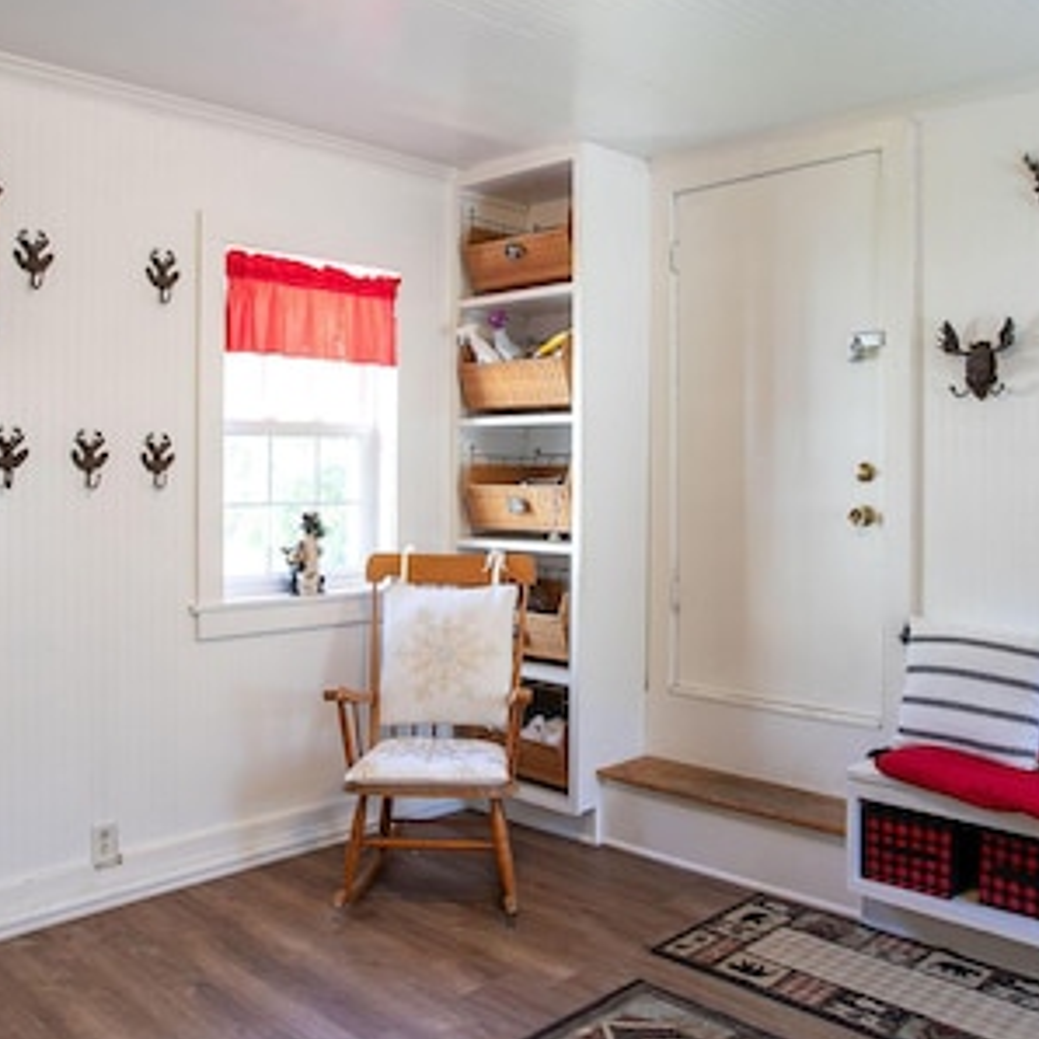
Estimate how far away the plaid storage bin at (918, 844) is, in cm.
292.1
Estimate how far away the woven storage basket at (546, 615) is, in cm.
380.7
